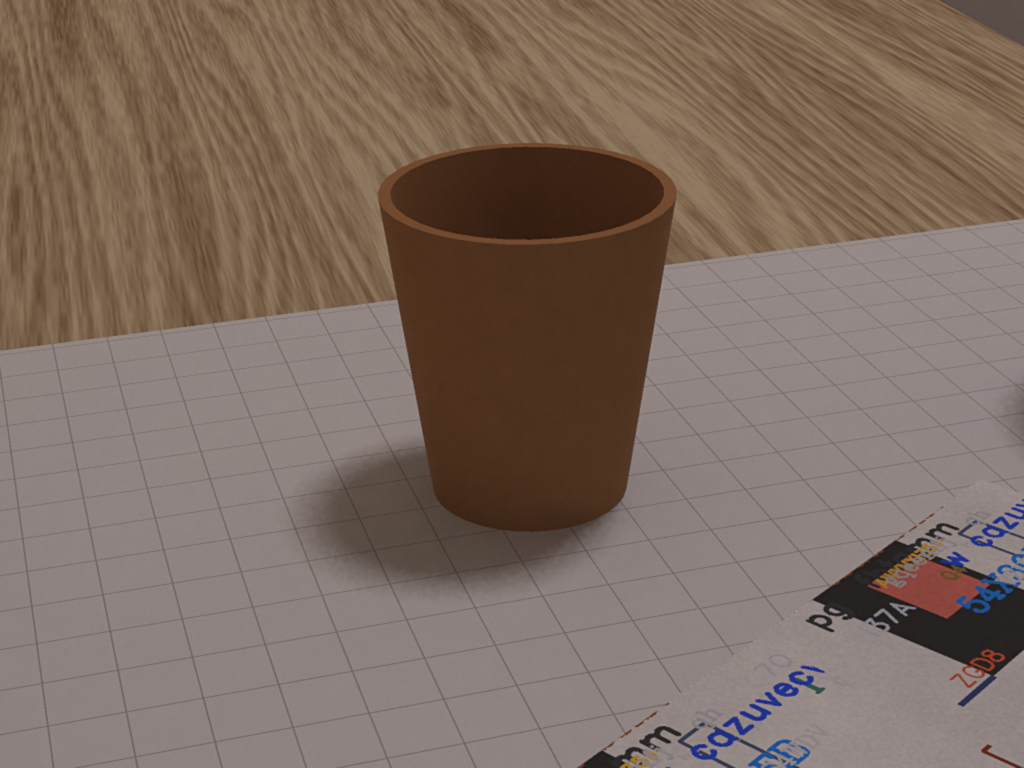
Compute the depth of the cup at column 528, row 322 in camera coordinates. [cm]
43.2 cm
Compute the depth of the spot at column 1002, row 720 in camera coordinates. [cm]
29.5 cm
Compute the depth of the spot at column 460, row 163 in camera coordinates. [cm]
48.0 cm
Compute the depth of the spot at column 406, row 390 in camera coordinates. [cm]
53.9 cm
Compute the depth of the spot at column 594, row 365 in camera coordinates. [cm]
44.3 cm
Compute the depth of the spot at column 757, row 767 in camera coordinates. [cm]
28.5 cm
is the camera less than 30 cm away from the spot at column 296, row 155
no
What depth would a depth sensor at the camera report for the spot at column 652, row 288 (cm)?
44.8 cm
